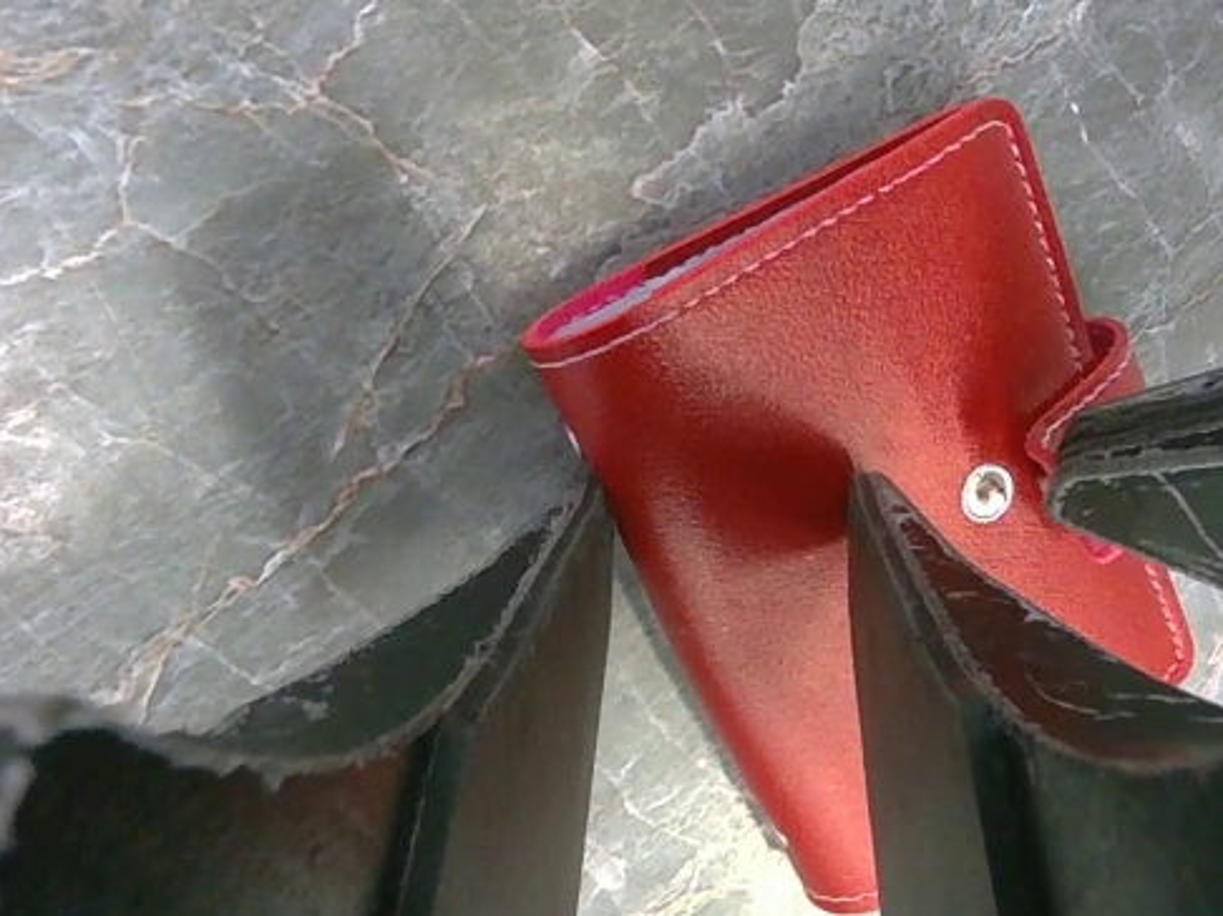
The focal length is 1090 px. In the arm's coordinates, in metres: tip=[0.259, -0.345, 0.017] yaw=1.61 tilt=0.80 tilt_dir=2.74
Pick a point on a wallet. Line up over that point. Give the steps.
Wallet: at (851, 335)
Going straight down, the gripper lands at: (725, 501)
Offset right in the picture ≈ 0.014 m
Offset up in the picture ≈ 0.023 m
Picture right, in the arm's axes = (cos(yaw), sin(yaw)) = (cos(1.61), sin(1.61)) = (-0.039, 0.999)
Picture up, in the arm's axes = (-sin(yaw), cos(yaw)) = (-0.999, -0.039)
Move = offset right × picture right + offset up × picture up = 0.014 × (-0.039, 0.999) + 0.023 × (-0.999, -0.039) = (-0.024, 0.013) m
New position = tip + move = (0.259, -0.345) + (-0.024, 0.013) = (0.235, -0.332) m
Distance to move = √((-0.024)² + 0.013²) = 0.027 m
Already lined up (within 0.02 m)? 0.027 ≥ 0.02, so no
